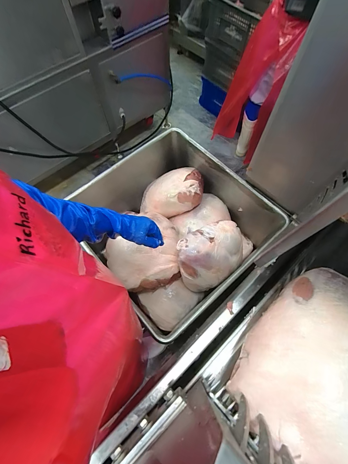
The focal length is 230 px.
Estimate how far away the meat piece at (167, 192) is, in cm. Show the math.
Edge pixels: (140, 205), (203, 184)
Physical size: about 31.5 cm
Size in the image = sqrt((203 - 140)^2 + (205 - 184)^2) = 66 px
Distance = focal length * physical size / size in the image = 230 * 31.5 / 66 = 109.8 cm
